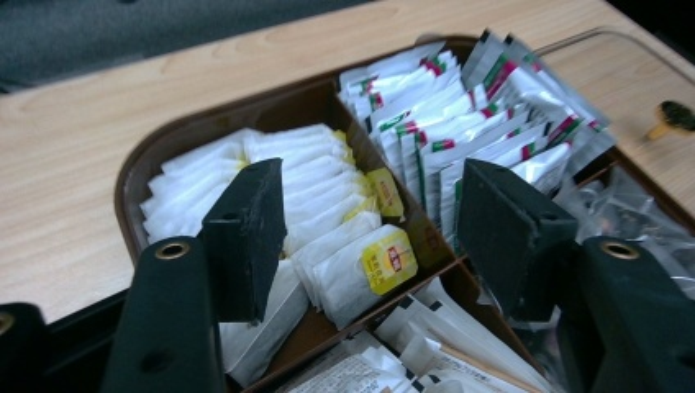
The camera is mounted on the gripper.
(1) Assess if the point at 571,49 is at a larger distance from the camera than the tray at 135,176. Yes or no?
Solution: yes
